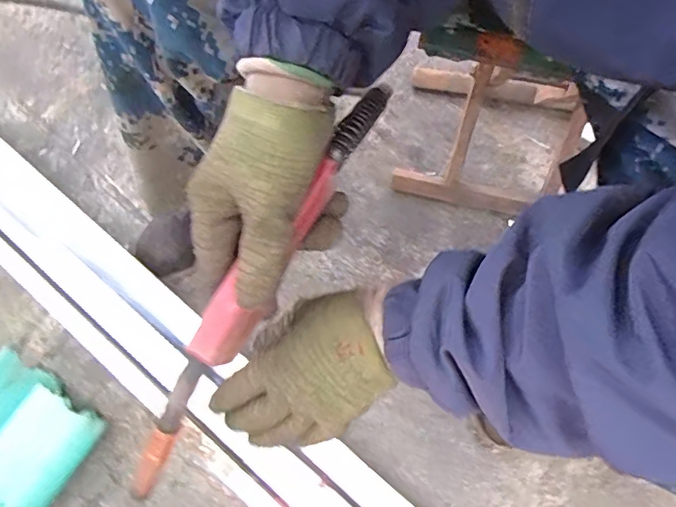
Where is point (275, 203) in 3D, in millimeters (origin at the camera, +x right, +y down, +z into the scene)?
(-35, -28, 293)

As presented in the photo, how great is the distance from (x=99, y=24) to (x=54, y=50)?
58.8cm

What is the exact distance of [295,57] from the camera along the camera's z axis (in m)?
0.289

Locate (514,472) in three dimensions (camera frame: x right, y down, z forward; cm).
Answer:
(22.0, 27.3, 64.8)

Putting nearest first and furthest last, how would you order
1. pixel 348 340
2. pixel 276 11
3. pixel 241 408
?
pixel 276 11, pixel 348 340, pixel 241 408

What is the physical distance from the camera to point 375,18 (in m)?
0.292

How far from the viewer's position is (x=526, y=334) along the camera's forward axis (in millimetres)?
273

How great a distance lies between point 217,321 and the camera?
0.317 meters

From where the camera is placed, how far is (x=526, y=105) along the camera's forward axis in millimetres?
819

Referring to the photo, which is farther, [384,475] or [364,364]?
[384,475]

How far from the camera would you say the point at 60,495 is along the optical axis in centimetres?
65.6

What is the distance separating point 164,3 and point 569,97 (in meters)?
0.525

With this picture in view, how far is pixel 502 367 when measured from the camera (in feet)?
0.939

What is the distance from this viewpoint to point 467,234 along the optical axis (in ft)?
2.475

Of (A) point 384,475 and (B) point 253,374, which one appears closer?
(B) point 253,374

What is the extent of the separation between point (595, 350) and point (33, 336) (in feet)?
2.436

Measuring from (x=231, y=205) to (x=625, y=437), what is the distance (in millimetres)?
240

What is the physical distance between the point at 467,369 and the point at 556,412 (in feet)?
0.173

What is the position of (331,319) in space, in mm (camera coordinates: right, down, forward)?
(-4, 46, 365)

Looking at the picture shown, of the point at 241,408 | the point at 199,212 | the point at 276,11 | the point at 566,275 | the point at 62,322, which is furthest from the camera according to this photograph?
the point at 62,322

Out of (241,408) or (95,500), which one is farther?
(95,500)

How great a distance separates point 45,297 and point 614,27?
0.744 m

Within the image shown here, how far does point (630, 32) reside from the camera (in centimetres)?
22.4
